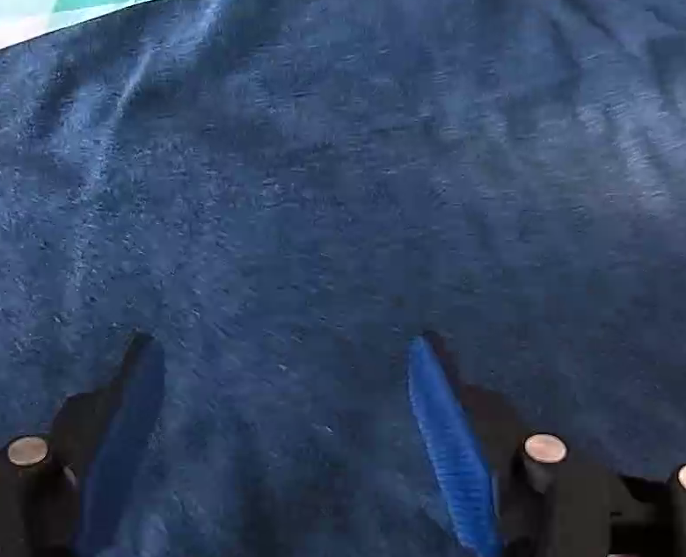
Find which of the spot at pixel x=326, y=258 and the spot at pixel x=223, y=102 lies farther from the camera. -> spot at pixel x=223, y=102
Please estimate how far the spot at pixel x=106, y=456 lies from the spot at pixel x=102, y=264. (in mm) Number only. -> 95
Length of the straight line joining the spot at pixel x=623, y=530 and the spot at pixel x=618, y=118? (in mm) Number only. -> 207
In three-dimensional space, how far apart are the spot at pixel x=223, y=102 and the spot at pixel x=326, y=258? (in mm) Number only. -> 79
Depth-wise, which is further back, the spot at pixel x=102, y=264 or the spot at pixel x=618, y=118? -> spot at pixel x=618, y=118
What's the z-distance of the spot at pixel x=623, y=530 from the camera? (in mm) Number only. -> 70
